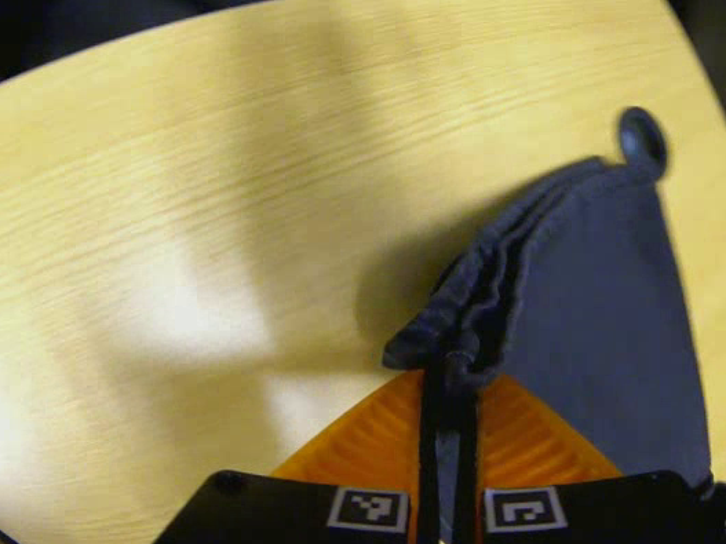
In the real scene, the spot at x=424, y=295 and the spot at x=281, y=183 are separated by 8.3 cm, point to point.
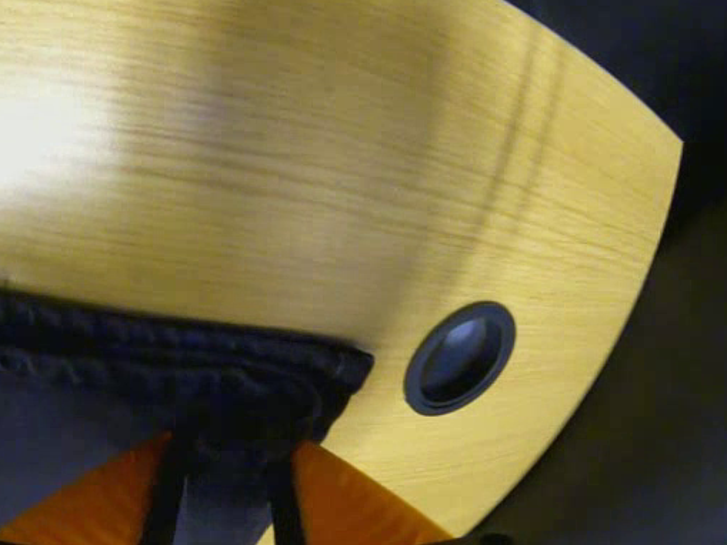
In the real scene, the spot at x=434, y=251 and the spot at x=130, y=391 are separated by 10.8 cm, point to point.
